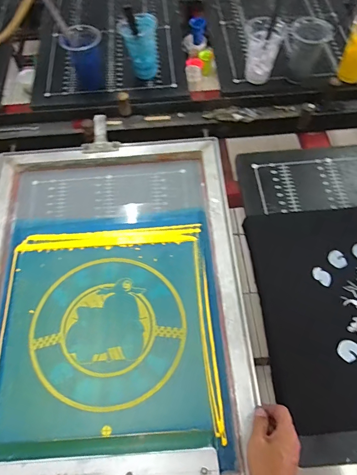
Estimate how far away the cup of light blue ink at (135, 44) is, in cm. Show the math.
Opposite edges: (134, 16), (155, 77)
Actual size: about 15.7 cm
Size in pixels = sqrt((155 - 134)^2 + (77 - 16)^2) = 65 px
Focal length: about 340 px
Distance = focal length * actual size / size in pixels = 340 * 15.7 / 65 = 82.1 cm
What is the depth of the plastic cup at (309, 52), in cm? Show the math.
Opposite edges: (326, 20), (291, 79)
Actual size: about 16.2 cm
Size in pixels = sqrt((326 - 291)^2 + (79 - 20)^2) = 69 px
Distance = focal length * actual size / size in pixels = 340 * 16.2 / 69 = 79.8 cm
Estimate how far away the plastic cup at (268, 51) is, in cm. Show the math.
Opposite edges: (269, 17), (251, 83)
Actual size: about 16.7 cm
Size in pixels = sqrt((269 - 251)^2 + (83 - 17)^2) = 68 px
Distance = focal length * actual size / size in pixels = 340 * 16.7 / 68 = 83.5 cm
